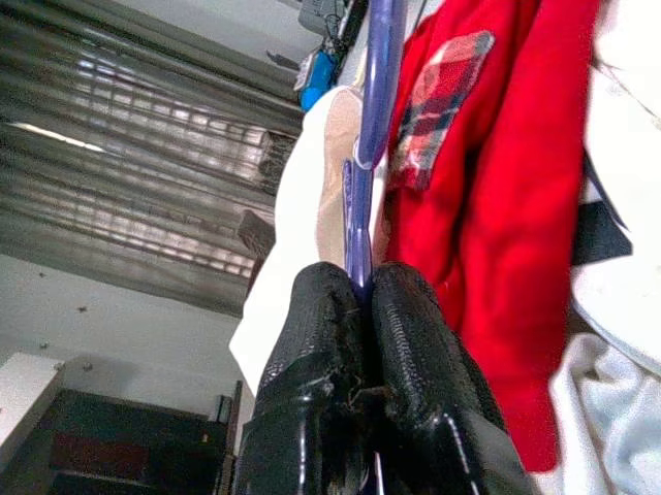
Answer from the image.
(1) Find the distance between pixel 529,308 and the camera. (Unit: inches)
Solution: approximately 6.3 in
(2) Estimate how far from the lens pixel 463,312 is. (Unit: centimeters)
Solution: approximately 19.6 cm
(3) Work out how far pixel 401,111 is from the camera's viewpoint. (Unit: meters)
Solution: approximately 0.318 m
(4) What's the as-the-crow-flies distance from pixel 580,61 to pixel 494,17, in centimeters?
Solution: approximately 6.4 cm
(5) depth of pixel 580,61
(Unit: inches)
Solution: approximately 7.1 in
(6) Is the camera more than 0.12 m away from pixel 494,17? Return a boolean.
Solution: true
